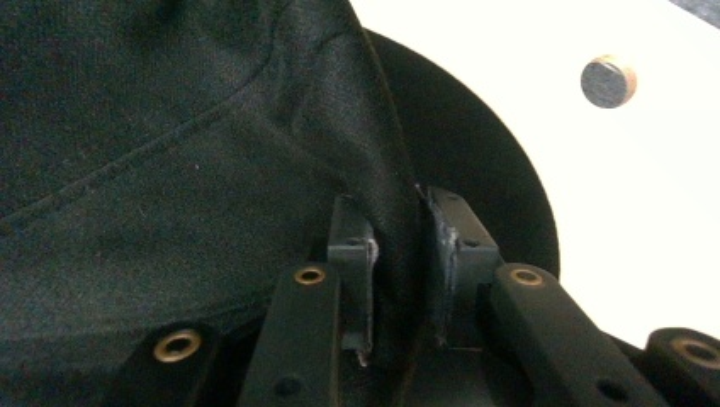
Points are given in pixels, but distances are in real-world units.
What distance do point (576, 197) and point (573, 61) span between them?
0.400 feet

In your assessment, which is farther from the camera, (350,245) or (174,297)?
(174,297)

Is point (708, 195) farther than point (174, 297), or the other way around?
point (708, 195)

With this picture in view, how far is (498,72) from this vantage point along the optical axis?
0.335 m

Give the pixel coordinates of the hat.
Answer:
[170, 153]

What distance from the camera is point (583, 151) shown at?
0.326 metres

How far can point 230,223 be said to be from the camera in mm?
156

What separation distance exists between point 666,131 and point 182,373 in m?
0.406

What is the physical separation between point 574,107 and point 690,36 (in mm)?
112

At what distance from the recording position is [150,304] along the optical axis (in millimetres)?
142

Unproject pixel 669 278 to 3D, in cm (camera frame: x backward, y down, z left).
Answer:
(-31.7, 6.6, -26.9)

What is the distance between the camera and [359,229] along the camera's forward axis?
0.292ft

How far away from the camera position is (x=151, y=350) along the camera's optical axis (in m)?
0.058

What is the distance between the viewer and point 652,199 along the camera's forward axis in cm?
32.0

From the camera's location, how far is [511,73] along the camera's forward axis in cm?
33.4

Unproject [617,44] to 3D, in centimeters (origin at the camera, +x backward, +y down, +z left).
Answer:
(-32.4, -14.0, -22.8)

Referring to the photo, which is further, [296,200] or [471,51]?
[471,51]

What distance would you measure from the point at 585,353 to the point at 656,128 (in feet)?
1.185
